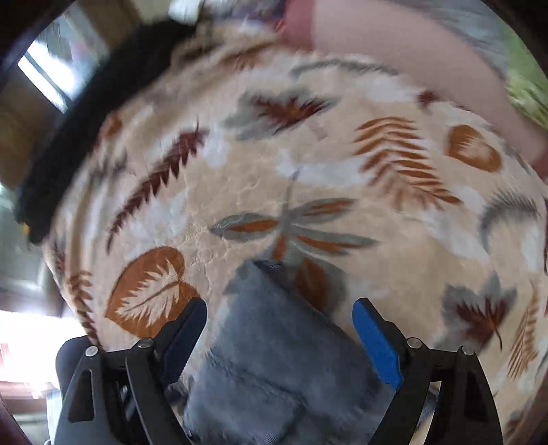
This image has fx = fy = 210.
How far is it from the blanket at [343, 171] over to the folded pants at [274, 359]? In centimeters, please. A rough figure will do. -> 20 centimeters.
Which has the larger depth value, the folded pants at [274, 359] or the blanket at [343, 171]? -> The blanket.
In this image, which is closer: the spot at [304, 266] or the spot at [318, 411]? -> The spot at [318, 411].
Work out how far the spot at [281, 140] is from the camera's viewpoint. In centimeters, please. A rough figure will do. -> 24 centimeters.
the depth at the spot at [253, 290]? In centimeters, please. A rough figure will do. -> 16 centimeters.
